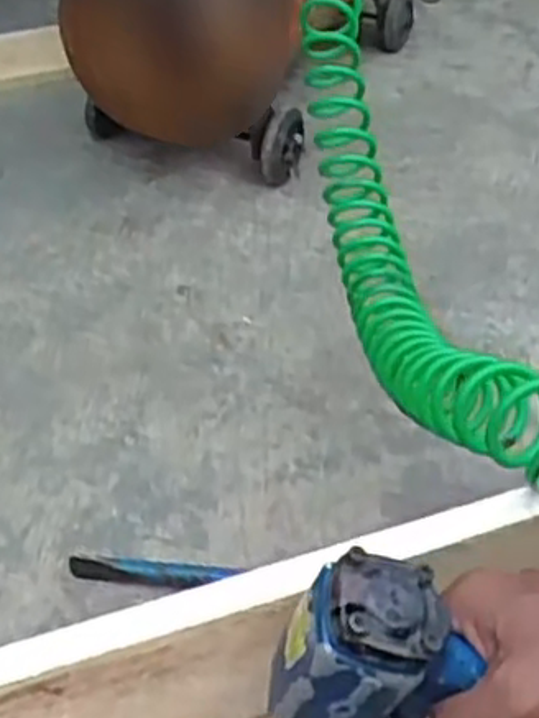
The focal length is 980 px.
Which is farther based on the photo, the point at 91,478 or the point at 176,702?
the point at 91,478

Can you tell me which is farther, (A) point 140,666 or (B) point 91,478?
(B) point 91,478

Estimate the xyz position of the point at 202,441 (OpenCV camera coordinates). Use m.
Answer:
(-0.058, 0.071, 0.875)

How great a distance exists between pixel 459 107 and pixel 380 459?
25.46 inches

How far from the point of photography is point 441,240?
111.6 centimetres

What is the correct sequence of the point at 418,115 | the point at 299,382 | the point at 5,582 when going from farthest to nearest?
the point at 418,115
the point at 299,382
the point at 5,582

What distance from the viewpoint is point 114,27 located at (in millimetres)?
1083

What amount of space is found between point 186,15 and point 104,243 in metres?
0.29

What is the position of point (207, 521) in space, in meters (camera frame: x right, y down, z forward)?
(-0.050, 0.130, 0.814)

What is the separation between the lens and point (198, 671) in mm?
511

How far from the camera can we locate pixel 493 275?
1.06m

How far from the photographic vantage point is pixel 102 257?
1057 mm

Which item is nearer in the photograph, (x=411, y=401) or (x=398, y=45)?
(x=411, y=401)

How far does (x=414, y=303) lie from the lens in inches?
30.07

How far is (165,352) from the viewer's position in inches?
37.36

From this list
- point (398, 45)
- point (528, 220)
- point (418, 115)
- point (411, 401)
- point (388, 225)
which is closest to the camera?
point (411, 401)

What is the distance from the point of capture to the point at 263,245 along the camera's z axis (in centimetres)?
107.9

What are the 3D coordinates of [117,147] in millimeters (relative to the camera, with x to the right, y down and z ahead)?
(-190, -264, 1200)

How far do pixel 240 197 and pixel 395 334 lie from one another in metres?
0.46

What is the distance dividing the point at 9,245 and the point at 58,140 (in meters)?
0.23

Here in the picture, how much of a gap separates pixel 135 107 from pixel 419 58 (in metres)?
0.52

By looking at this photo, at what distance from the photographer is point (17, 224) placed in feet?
3.57

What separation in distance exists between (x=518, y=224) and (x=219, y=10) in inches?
17.03
